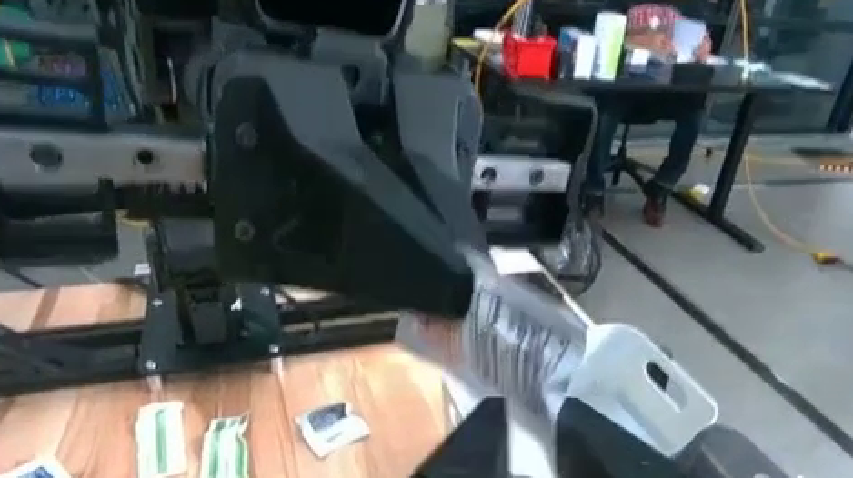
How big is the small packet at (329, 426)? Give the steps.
Actual size ≈ 4.6 cm
Edge pixels: (306, 439), (355, 414)
Size in pixels = sqrt((355 - 306)^2 + (439 - 414)^2) = 55 px
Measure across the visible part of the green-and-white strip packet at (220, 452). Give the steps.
Actual size ≈ 3.5 cm
Edge pixels: (202, 452), (248, 452)
Size in pixels = 248 - 202 = 46 px
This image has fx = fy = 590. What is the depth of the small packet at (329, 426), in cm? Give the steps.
Distance from the camera = focal length * actual size / size in pixels = 590 * 4.6 / 55 = 49.3 cm
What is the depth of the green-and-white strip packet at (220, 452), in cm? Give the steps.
Distance from the camera = focal length * actual size / size in pixels = 590 * 3.5 / 46 = 44.9 cm
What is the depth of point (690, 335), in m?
2.278
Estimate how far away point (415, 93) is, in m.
0.159
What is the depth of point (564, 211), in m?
0.221
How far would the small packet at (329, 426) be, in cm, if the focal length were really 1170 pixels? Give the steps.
Distance from the camera = focal length * actual size / size in pixels = 1170 * 4.6 / 55 = 97.9 cm
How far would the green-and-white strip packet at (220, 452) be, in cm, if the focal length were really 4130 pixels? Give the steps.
Distance from the camera = focal length * actual size / size in pixels = 4130 * 3.5 / 46 = 314.2 cm
